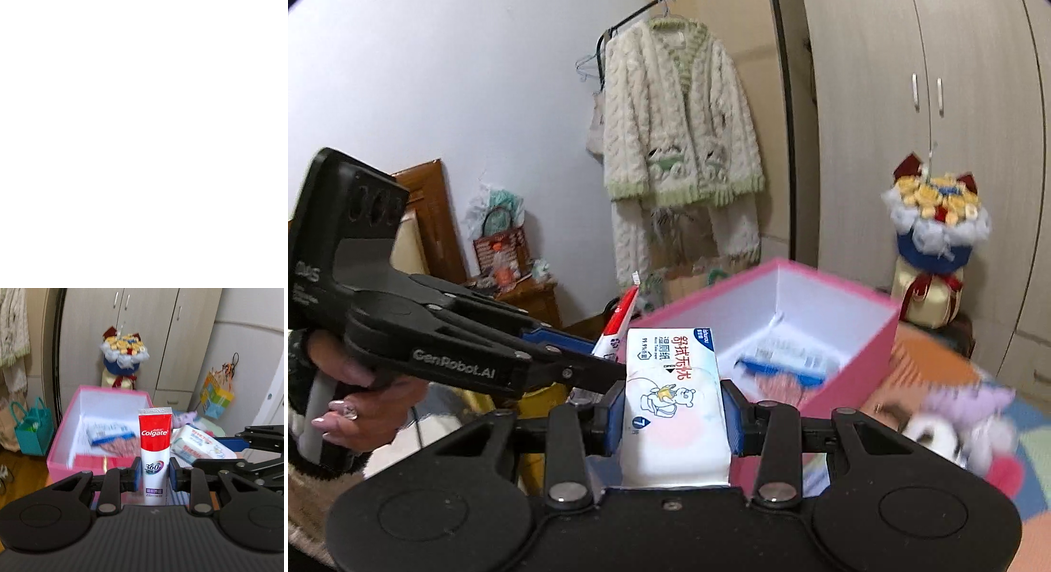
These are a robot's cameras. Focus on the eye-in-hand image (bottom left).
<question>Compare the depth of the flower bouquet located at <124, 351> and the open pink box located at <65, 430>. Which is farther?</question>
<answer>the flower bouquet</answer>
<question>checking depth order, the point at <126, 294> or the point at <87, 524> nearer the camera?</question>
<answer>the point at <87, 524></answer>
<question>How far does the point at <192, 337> lie from the point of view of this shot?</question>
<answer>around 40.1 inches</answer>
<question>Where along the depth axis is the point at <201, 439>, counting from the camera?</question>
<answer>around 6.5 inches</answer>
<question>For this image, determine the depth of the point at <185, 381>.</question>
<answer>around 48.9 inches</answer>
<question>Give the depth of the point at <98, 454> relative to the camera.</question>
<answer>around 15.8 inches</answer>
